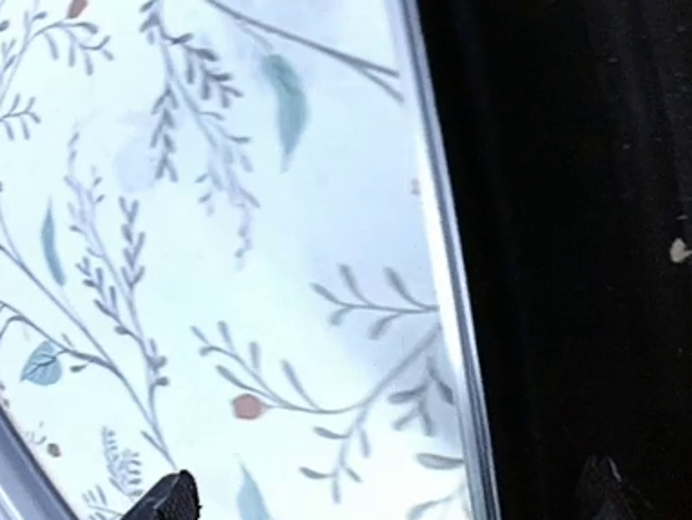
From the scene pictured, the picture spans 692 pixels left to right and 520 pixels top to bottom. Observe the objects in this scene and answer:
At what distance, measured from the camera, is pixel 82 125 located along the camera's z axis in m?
0.175

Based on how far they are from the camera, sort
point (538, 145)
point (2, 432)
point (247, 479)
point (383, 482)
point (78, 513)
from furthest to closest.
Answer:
point (2, 432), point (78, 513), point (247, 479), point (383, 482), point (538, 145)

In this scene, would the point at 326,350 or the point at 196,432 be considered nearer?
the point at 326,350

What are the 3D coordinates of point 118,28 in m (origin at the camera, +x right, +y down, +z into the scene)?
(-0.067, -0.066, 0.163)

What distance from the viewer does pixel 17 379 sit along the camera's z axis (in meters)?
0.214

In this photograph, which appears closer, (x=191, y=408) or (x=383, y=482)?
(x=383, y=482)

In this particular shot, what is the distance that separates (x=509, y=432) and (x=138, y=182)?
115 millimetres

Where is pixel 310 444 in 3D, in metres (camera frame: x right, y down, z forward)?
(-0.009, 0.045, 0.145)

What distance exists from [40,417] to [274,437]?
113 mm

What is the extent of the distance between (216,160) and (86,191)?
5.6 centimetres

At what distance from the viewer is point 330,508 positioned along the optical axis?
0.475 feet

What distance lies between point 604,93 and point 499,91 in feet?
0.063

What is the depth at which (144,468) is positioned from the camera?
0.589 ft

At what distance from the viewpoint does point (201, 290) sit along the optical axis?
15.6 cm

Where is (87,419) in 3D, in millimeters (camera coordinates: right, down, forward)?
(-86, 55, 191)

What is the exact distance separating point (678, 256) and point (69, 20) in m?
0.183

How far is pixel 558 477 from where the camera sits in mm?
111

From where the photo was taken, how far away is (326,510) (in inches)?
5.72

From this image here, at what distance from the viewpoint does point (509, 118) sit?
10.6cm

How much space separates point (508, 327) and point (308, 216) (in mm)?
51

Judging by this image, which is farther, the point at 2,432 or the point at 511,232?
the point at 2,432

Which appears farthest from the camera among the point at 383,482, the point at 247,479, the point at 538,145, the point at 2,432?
the point at 2,432

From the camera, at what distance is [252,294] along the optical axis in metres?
0.147
